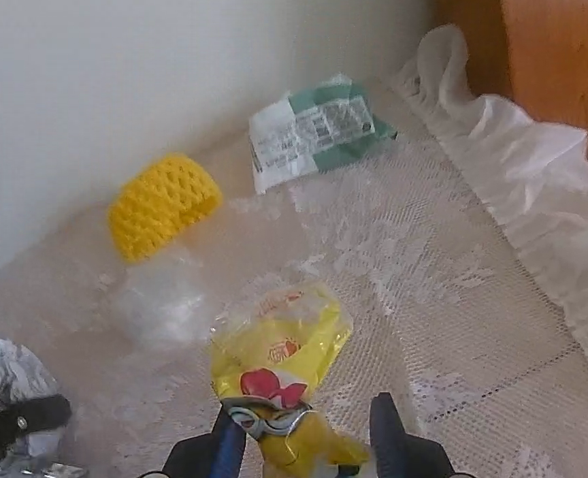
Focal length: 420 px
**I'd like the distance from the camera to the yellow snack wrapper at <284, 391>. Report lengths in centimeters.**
~10.8 cm.

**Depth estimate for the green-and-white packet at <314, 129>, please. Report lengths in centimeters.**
~28.4 cm.

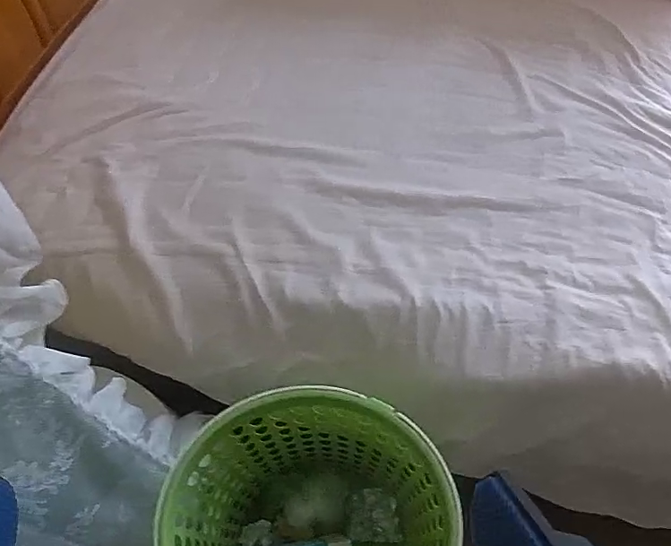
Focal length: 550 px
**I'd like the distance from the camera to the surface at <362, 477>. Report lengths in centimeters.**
~65.2 cm.

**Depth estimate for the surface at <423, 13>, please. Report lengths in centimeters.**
~83.7 cm.

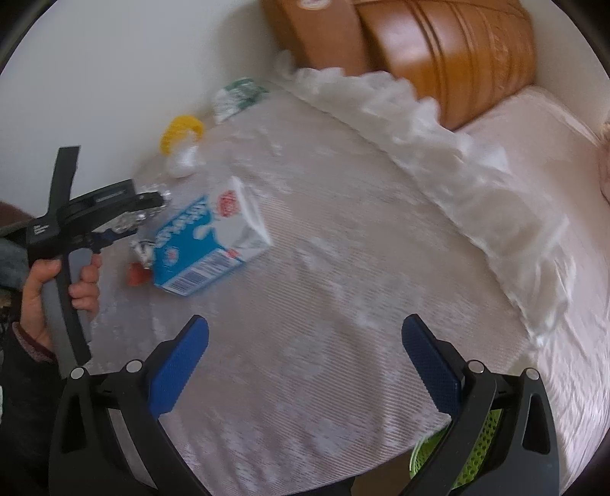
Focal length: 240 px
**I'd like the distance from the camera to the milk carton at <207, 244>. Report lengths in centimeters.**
~17.2 cm.

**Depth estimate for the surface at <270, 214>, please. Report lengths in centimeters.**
~21.8 cm.

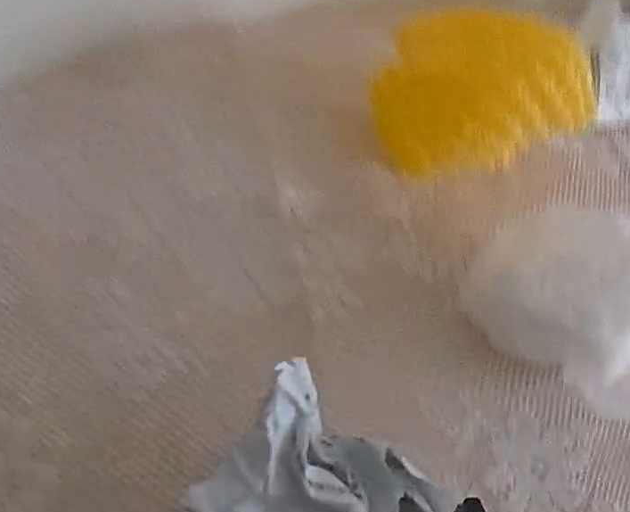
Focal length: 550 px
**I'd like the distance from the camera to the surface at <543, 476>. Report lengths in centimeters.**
~14.9 cm.

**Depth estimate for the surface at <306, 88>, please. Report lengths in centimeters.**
~22.0 cm.

